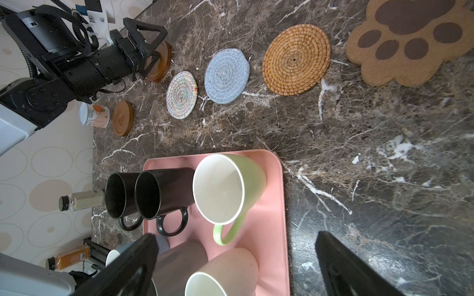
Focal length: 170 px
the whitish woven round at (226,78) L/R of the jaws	Left.
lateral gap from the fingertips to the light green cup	Left by 0.9 centimeters.
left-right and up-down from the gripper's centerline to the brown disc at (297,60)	Right by 9.9 centimeters; up by 8.4 centimeters.
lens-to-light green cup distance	27.1 centimeters.
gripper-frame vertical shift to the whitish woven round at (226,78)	Up by 5.2 centimeters.
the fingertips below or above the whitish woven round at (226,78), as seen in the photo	Below.
